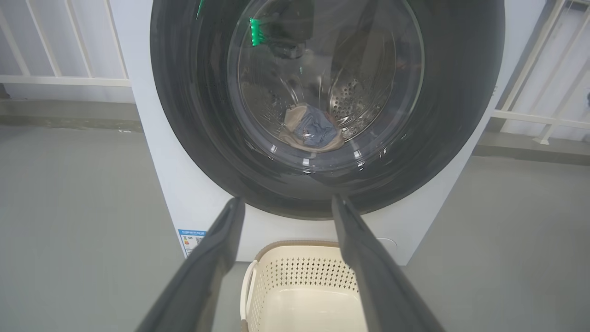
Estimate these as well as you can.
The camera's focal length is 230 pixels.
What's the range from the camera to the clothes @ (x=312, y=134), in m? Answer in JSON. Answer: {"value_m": 0.468}
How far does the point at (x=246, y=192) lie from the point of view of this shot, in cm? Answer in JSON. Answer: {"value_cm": 42.0}
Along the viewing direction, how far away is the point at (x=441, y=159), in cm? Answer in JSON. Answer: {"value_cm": 38.1}
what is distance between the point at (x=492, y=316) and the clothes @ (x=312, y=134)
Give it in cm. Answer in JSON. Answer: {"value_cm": 63.5}
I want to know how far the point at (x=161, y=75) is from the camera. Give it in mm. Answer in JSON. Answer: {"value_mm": 308}
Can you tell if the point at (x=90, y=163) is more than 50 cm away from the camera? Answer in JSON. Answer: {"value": true}
